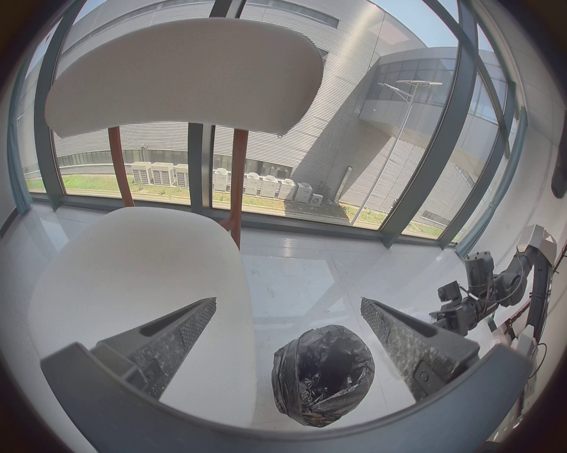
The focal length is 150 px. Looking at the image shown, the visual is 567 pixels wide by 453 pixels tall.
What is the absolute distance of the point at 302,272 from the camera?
78.6 centimetres

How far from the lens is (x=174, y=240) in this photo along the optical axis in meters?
0.214

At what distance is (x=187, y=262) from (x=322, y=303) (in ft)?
2.148

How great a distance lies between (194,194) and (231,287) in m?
0.610

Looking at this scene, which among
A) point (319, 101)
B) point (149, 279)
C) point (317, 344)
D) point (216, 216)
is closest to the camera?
point (149, 279)

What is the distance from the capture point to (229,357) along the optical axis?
0.437 ft

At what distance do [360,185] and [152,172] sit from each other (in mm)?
1264

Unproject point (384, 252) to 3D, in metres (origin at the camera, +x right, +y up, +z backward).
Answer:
(0.836, -0.212, -1.129)

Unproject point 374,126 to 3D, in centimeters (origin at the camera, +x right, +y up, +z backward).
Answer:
(51.5, 56.4, -69.3)

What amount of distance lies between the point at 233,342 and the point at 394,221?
1.422 m

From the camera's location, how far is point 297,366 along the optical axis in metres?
0.269

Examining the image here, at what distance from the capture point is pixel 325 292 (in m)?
0.721

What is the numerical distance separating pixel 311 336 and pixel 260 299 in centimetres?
32.8

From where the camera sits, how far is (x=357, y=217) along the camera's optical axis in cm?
114.7

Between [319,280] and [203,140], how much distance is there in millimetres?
852

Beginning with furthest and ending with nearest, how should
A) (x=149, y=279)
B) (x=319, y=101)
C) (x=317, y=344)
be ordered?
(x=319, y=101) > (x=317, y=344) > (x=149, y=279)

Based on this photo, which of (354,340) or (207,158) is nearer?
(354,340)

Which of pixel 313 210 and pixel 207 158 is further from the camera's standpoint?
pixel 313 210

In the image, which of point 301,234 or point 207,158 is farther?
point 301,234

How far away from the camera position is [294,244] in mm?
926

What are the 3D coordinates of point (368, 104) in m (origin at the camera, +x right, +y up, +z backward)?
(0.441, 0.630, -0.596)

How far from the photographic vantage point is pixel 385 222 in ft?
4.021

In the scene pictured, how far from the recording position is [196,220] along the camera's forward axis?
0.274m
